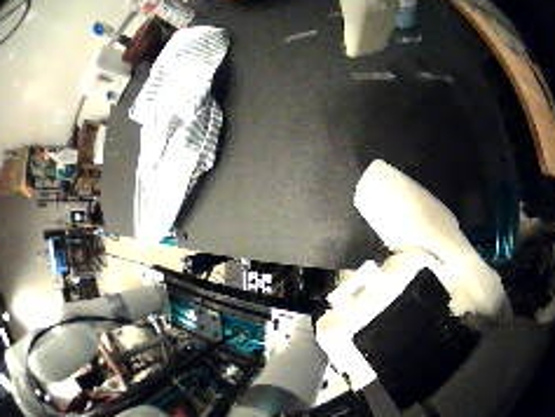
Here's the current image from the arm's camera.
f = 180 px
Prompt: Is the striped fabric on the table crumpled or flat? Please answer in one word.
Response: Crumpled

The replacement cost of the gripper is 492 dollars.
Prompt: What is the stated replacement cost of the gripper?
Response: 492 dollars

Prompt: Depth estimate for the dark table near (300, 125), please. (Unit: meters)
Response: 0.204

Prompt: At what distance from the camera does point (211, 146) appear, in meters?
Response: 0.230

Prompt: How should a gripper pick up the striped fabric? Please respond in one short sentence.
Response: Pinch a raised fold gently and lift it slowly.

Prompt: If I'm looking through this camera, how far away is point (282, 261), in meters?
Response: 0.210

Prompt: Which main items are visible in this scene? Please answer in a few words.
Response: Striped cloth, dark table, white robot parts, assorted clutter

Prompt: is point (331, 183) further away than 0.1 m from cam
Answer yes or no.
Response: Yes

